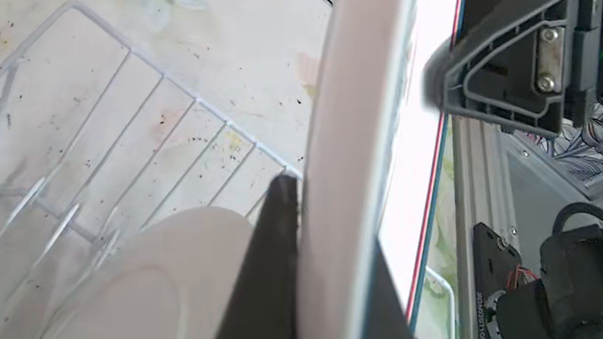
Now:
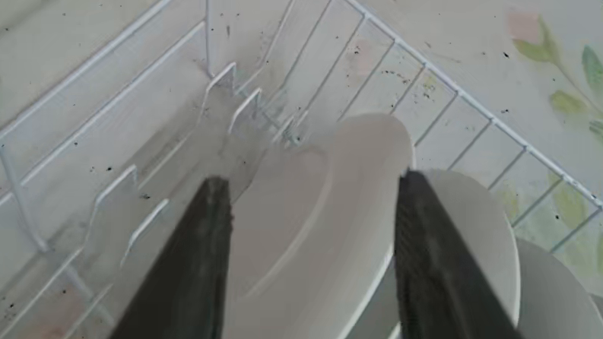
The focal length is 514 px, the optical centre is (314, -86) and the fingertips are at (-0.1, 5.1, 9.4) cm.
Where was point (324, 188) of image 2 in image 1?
[181, 319]
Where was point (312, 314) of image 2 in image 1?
out of view
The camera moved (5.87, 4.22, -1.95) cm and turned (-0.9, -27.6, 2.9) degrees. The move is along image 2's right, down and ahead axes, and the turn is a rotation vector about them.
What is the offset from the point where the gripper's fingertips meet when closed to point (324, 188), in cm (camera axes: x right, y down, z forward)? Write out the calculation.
Match in image 1: (181, 319)
Lens distortion: small
Without the rotation = (181, 319) rotated by (0.9, 27.6, -2.9) degrees = (454, 307)
Parallax in x = 454 - 324 = 130 px
Pixels from centre = 454 - 314 = 140 px
Depth = (focal length * move right - pixels from centre * move ahead) / parallax = (514 * 5.87 - 140 * (-1.95)) / 130 = (3017.18 - (-273)) / 130 = 3290.18 / 130 = 25.3 cm
Right of the camera: about 0.5 cm
Down from the camera: about 12.7 cm
From the fingertips = (right, down, depth) - fingertips = (0.5, 12.7, 25.3) - (-0.1, 5.1, 9.4) = (0.6, 7.6, 15.9) cm
Is that point where the fingertips would close? no
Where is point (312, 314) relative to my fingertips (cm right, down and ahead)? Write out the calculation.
Match in image 1: out of view, so can't triangulate
Estimated depth: about 20.2 cm
Right of the camera: about -0.1 cm
Down from the camera: about 14.8 cm
From the fingertips = (right, down, depth) - fingertips = (-0.1, 14.8, 20.2) - (-0.1, 5.1, 9.4) = (0.0, 9.7, 10.8) cm
Is that point where the fingertips would close? no
